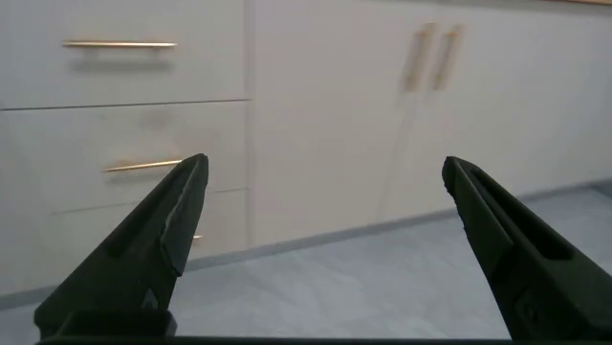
- Report the depth value at the spot at (436, 268). Answer in centimetres. Round it. Digits only.
= 105
- Going by depth from the camera, is the spot at (395, 303) the nearer one relative to the spot at (526, 150)? Answer yes or no.
= Yes.
- Pick the nearer of the spot at (274, 140) and the spot at (314, 238).
= spot at (274, 140)
- How far into the scene is the spot at (533, 114), counting from the camera in centimetres? Round it. Digits only.
= 105
- Is distance camera to the spot at (255, 269) smaller than 41 cm? Answer yes or no.
= No.
- Can you measure the spot at (314, 238) to the spot at (526, 150) in centimetres? Round it. Digits only.
= 88
- need distance the spot at (533, 114) to the spot at (274, 140)
Answer in centimetres. Round it. Digits only.
= 91
